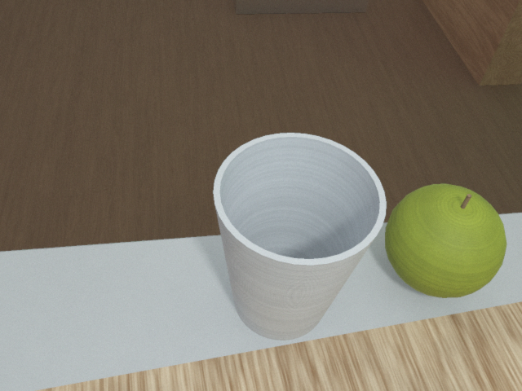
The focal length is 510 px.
**which one closer to camera, the spot at pixel <336, 232> or the spot at pixel <157, 95>?**
The spot at pixel <336, 232>.

**The cup at pixel <294, 220> — depth? No need to be exact. Write numbers in words.**
Thirty centimetres.

**Which is farther from the spot the photo was taken from, the spot at pixel <6, 20> or the spot at pixel <236, 206>?**
The spot at pixel <6, 20>.

**I'd like to know which is nearer the camera: the spot at pixel <82, 50> or the spot at pixel <414, 184>.**
The spot at pixel <414, 184>.

